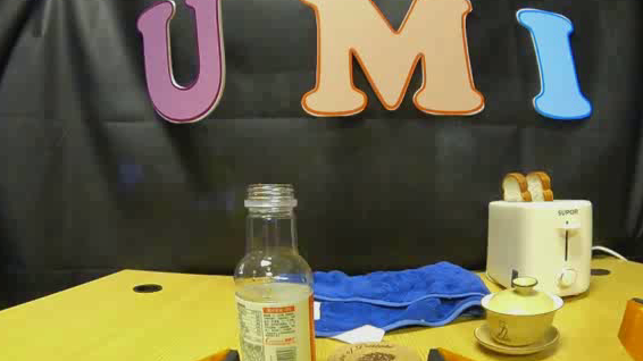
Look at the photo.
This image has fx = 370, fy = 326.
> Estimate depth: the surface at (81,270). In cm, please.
The surface at (81,270) sits about 66.6 cm away.
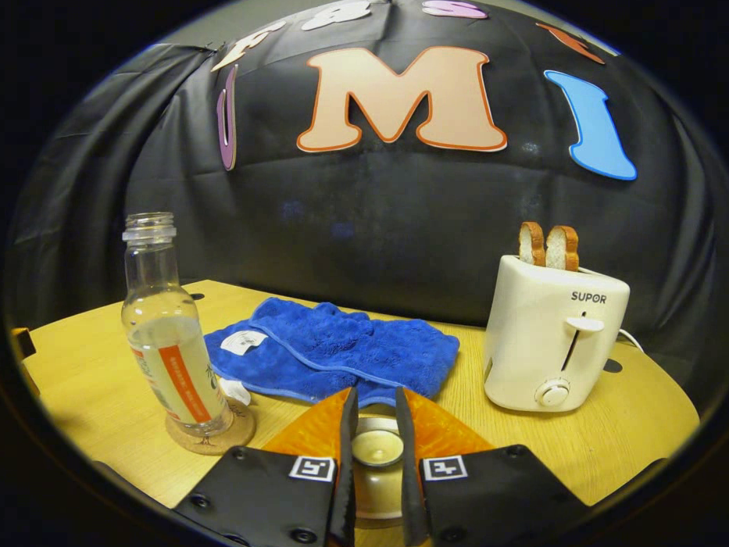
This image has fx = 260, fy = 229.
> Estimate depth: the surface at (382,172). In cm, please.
The surface at (382,172) sits about 39.9 cm away.
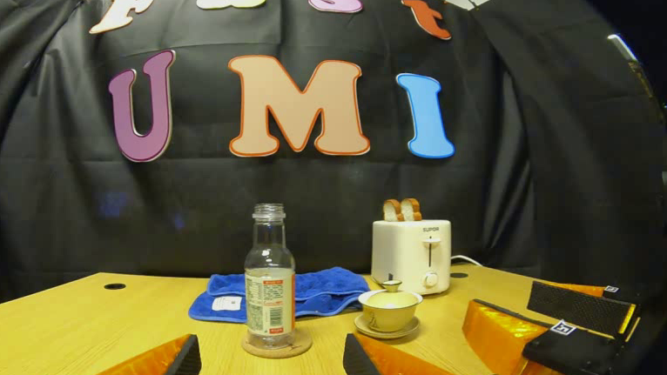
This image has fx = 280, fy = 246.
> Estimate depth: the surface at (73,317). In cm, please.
The surface at (73,317) sits about 27.8 cm away.
